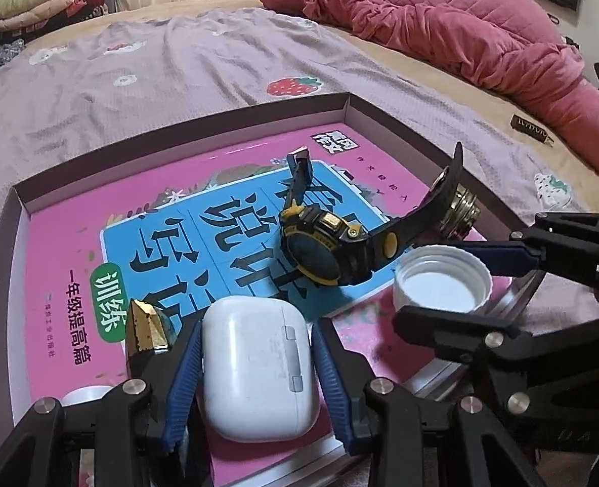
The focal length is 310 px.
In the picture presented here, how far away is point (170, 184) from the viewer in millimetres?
202

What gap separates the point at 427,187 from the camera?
0.226 metres

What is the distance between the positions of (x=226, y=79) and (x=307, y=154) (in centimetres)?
22.0

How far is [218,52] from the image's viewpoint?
42.5 centimetres

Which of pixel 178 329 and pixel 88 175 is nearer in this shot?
pixel 178 329

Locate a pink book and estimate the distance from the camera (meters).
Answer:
(60, 247), 0.154 meters

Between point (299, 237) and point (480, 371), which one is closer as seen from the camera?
point (480, 371)

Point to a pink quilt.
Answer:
(440,14)

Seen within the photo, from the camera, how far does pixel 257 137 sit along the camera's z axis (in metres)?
0.247

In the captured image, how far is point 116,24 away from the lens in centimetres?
58.0

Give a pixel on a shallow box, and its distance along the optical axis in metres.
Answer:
(187, 135), 0.214 metres

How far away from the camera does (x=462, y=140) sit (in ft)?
1.013

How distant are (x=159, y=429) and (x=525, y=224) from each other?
0.726 ft

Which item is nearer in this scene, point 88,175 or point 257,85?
point 88,175

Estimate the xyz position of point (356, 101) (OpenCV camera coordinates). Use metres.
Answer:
(0.057, -0.131, 0.266)

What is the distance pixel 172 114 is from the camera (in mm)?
279

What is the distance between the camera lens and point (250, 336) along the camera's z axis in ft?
0.351

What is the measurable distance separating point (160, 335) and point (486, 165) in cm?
33.1

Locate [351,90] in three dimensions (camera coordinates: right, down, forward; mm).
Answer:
(67, -185, 342)

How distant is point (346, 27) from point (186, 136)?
0.740 m
